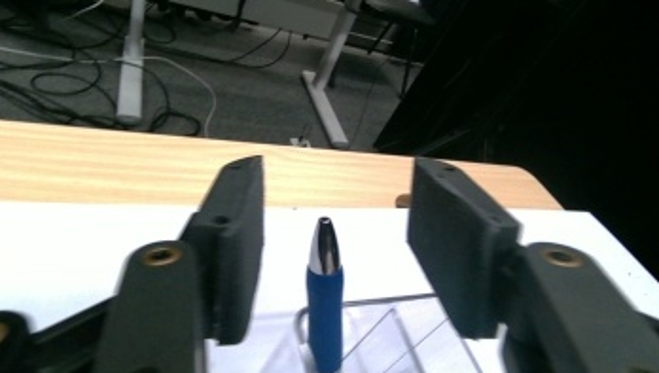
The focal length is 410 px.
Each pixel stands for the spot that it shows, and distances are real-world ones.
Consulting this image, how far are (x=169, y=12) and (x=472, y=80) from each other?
4.400ft

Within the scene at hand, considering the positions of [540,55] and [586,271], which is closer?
[586,271]

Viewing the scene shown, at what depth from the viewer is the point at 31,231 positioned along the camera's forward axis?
0.22m

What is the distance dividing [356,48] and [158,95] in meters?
1.26

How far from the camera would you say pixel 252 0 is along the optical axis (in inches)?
54.80

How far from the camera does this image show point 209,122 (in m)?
1.39

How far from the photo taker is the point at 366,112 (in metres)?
1.85

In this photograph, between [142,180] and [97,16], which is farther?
[97,16]

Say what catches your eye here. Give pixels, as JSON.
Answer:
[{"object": "blue pen", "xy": [322, 311]}]

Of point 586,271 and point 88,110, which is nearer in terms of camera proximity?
point 586,271

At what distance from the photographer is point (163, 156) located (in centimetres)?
32.3

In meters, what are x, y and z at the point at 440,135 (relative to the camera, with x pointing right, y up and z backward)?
(0.381, 0.177, -1.441)

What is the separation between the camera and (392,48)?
2.36 m

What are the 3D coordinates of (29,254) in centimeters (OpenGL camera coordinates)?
(-16.0, -3.6, -21.1)

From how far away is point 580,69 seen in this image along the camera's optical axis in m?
1.17

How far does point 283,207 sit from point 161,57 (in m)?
1.47

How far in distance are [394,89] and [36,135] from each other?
198.1cm

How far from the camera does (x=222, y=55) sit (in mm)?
1729
